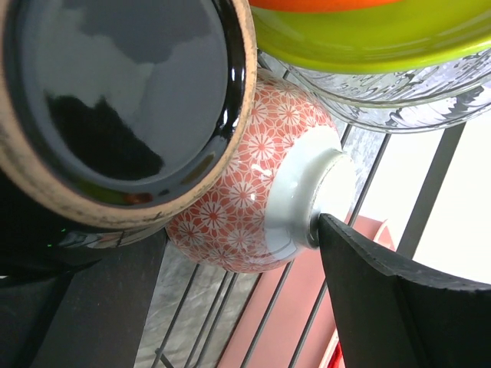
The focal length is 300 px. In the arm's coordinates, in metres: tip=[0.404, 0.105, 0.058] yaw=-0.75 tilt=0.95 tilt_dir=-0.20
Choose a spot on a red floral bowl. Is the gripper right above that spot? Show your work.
Red floral bowl: at (245, 208)
Spot straight below the gripper: (240, 219)
Gap right in the picture ≈ -0.011 m
Gap up in the picture ≈ 0.017 m
Picture right, in the arm's axes = (cos(yaw), sin(yaw)) = (cos(-0.75), sin(-0.75)) = (0.732, -0.682)
Picture up, in the arm's axes = (-sin(yaw), cos(yaw)) = (0.682, 0.732)
Move = gap right × picture right + gap up × picture up = -0.011 × (0.732, -0.682) + 0.017 × (0.682, 0.732) = (0.004, 0.020) m
Goal = tip + move = (0.404, 0.105) + (0.004, 0.020) = (0.408, 0.125) m
Length of the move = √(0.004² + 0.020²) = 0.02040 m
Lined up (within 0.02 m)? 0.02040 ≥ 0.02, so no
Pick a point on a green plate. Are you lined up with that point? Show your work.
Green plate: at (368, 39)
Spot straight below the gripper: (240, 219)
Gap right in the picture ≈ 0.016 m
Gap up in the picture ≈ 0.081 m
Picture right, in the arm's axes = (cos(yaw), sin(yaw)) = (cos(-0.75), sin(-0.75)) = (0.732, -0.682)
Picture up, in the arm's axes = (-sin(yaw), cos(yaw)) = (0.682, 0.732)
Move = gap right × picture right + gap up × picture up = 0.016 × (0.732, -0.682) + 0.081 × (0.682, 0.732) = (0.067, 0.048) m
Goal = tip + move = (0.404, 0.105) + (0.067, 0.048) = (0.471, 0.153) m
Length of the move = √(0.067² + 0.048²) = 0.082 m
Lined up (within 0.02 m)? 0.082 ≥ 0.02, so no
